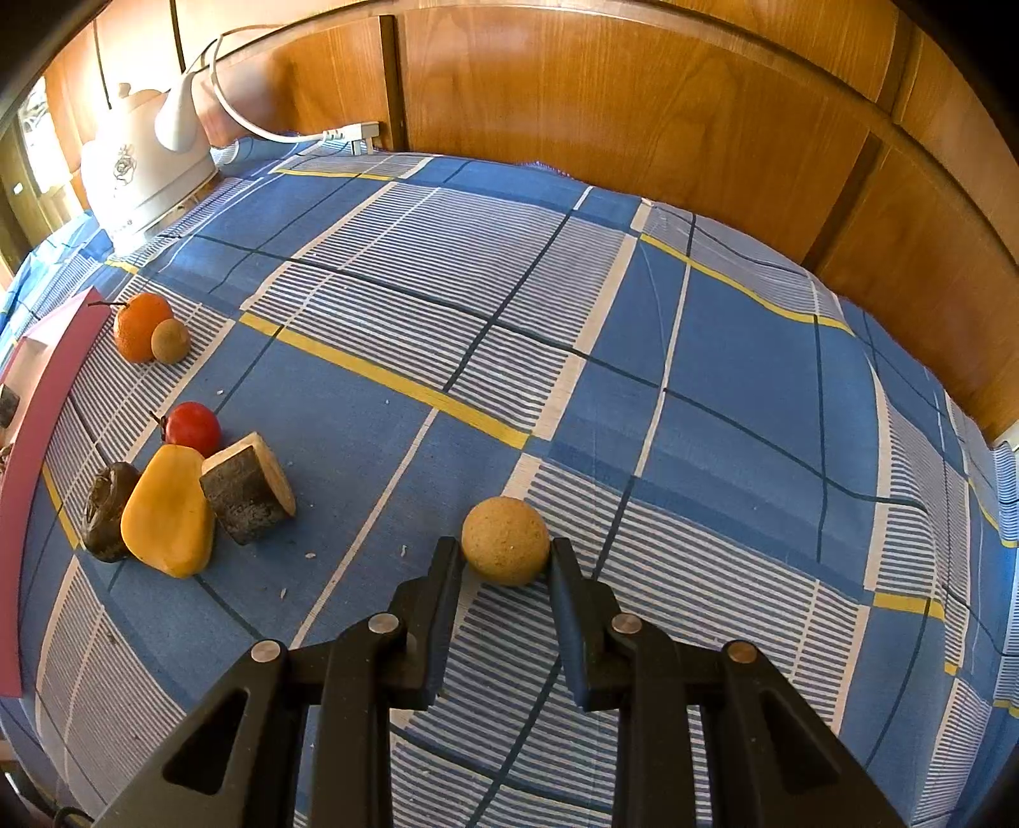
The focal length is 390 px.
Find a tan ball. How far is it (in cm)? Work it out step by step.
Location: (505, 540)
Endpoints: (460, 541), (550, 541)
Span in the image = 550 - 460 = 90 px
True span ≈ 2.6 cm
Distance = focal length * true span / span in the image = 390 * 2.6 / 90 = 11.3 cm
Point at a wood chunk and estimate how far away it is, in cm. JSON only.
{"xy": [249, 488], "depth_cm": 10.3}
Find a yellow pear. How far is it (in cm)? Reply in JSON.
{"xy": [169, 520], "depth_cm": 9.5}
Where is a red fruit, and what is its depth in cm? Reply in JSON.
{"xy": [193, 427], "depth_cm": 12.0}
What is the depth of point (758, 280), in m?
0.20
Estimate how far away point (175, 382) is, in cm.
15.1
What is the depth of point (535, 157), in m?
0.26
